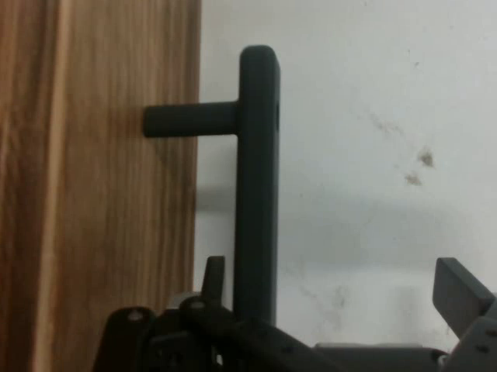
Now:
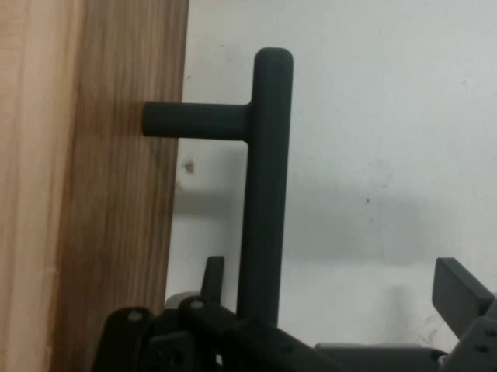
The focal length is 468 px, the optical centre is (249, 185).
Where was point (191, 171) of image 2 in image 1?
[429, 163]
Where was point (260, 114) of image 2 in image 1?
moved
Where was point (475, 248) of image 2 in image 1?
out of view
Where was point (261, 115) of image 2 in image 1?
moved
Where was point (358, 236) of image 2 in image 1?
out of view
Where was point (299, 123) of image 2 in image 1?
out of view
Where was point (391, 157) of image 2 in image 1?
out of view
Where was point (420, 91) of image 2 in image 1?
out of view
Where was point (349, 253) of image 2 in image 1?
out of view
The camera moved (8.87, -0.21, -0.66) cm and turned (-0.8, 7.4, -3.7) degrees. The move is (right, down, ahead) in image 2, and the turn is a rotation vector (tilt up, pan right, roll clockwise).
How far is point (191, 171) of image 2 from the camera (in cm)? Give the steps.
Same point in image 1: (429, 163)
Lens distortion: small
With the camera's turn undone = (429, 163) rotated by (0.8, -7.4, 3.7) degrees = (364, 167)
Disparity in x = 364 - 191 = 173 px
Pixels from centre = 364 - 249 = 115 px
Depth = (focal length * move right - pixels from centre * move ahead) / disparity = (468 * 8.87 - 115 * (-0.66)) / 173 = (4151.16 - (-75.9)) / 173 = 4227.06 / 173 = 24.4 cm
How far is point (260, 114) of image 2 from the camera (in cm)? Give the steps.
Same point in image 1: it moved, so can't triangulate
Estimated depth: about 14.4 cm
